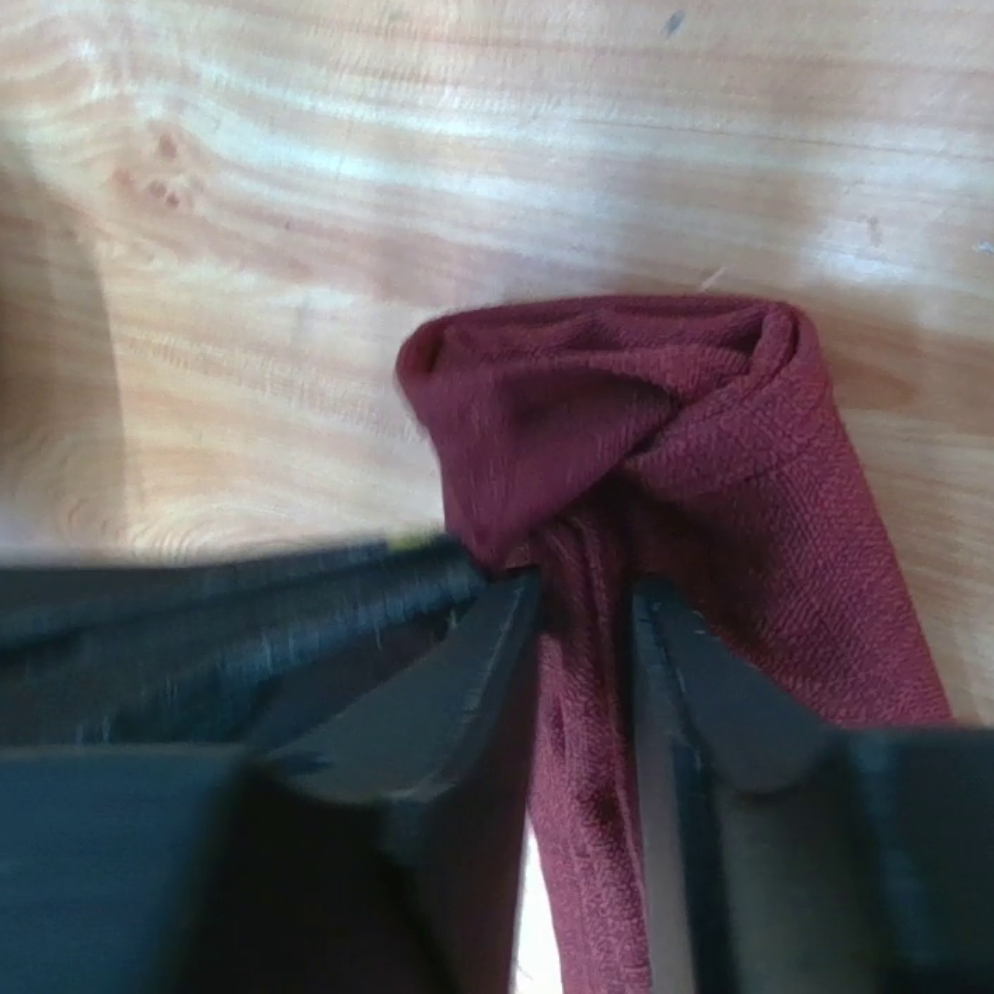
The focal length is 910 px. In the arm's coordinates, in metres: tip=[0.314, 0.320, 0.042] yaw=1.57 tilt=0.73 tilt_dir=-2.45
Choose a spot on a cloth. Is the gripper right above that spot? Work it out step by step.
Cloth: pixel (630, 417)
Where the gripper would land: (580, 590)
Error right in the image ≈ 0.009 m
Error up in the image ≈ 0.031 m
Image right, in the arm's axes = (cos(yaw), sin(yaw)) = (cos(1.57), sin(1.57)) = (0.001, 1.000)
Image up, in the arm's axes = (-sin(yaw), cos(yaw)) = (-1.000, 0.001)
Move = error right × image right + error up × image up = 0.009 × (0.001, 1.000) + 0.031 × (-1.000, 0.001) = (-0.031, 0.009) m
Goal = tip + move = (0.314, 0.320) + (-0.031, 0.009) = (0.283, 0.329) m
Length of the move = √((-0.031)² + 0.009²) = 0.032 m
Lined up (within 0.02 m)? 0.032 ≥ 0.02, so no
